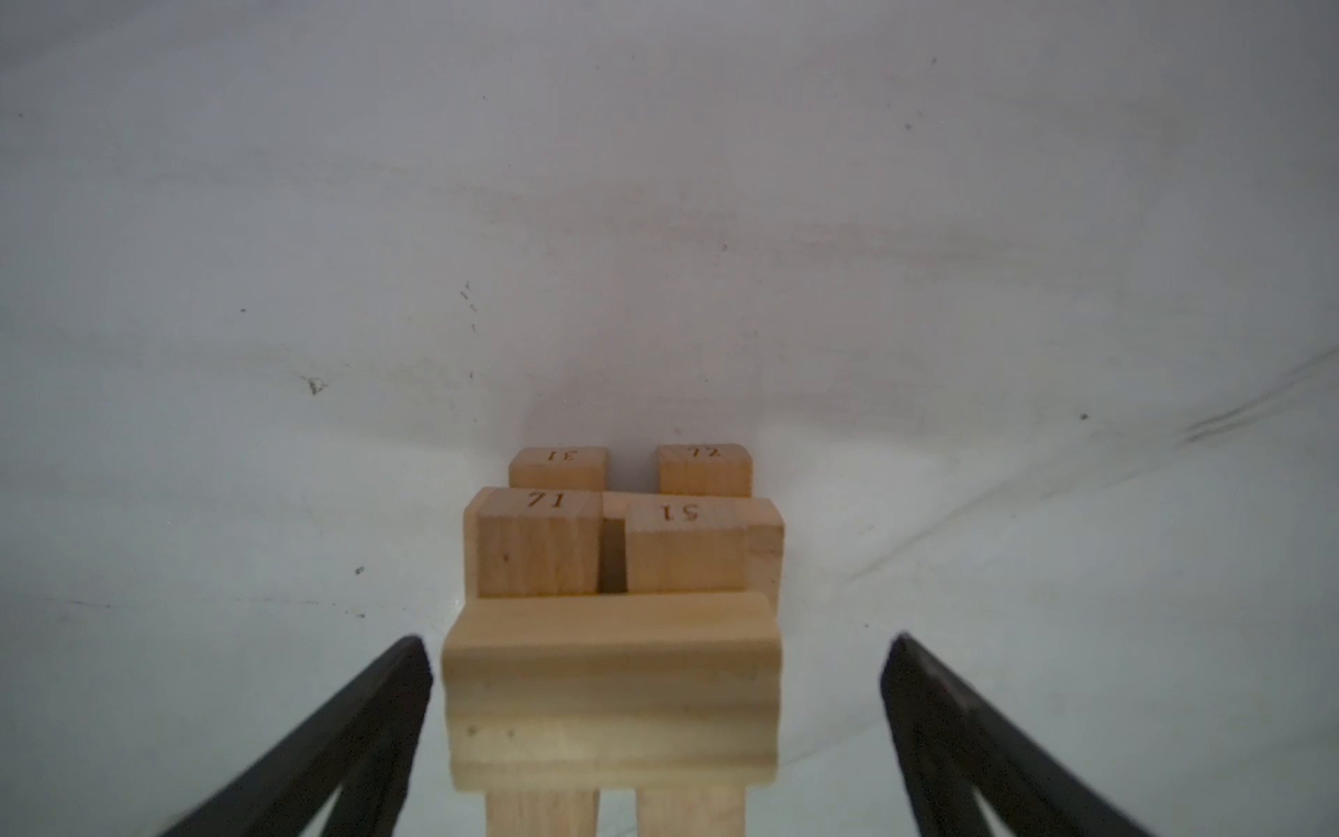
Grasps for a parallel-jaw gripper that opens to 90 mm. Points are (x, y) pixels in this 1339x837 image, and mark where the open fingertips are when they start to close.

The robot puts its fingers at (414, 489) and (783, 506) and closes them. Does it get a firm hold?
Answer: Yes

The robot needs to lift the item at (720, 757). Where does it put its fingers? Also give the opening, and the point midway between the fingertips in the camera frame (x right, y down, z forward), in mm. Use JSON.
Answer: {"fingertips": [[444, 596], [789, 581]], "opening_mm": 82, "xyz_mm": [-8, 43, 111]}

